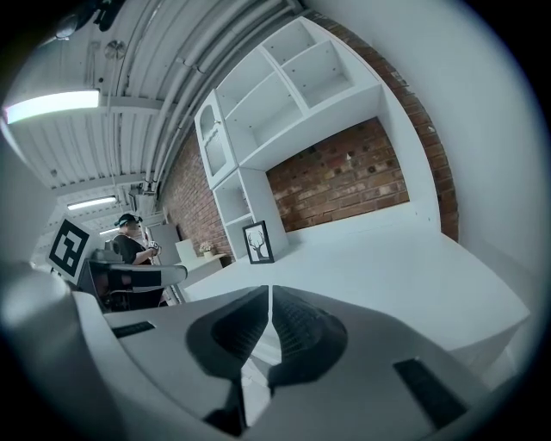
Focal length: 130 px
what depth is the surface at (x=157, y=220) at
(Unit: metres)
2.655 metres

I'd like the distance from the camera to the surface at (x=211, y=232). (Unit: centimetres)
152.4 centimetres

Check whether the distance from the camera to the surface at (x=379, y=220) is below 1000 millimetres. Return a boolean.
true

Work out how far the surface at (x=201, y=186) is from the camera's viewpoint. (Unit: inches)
57.6 inches

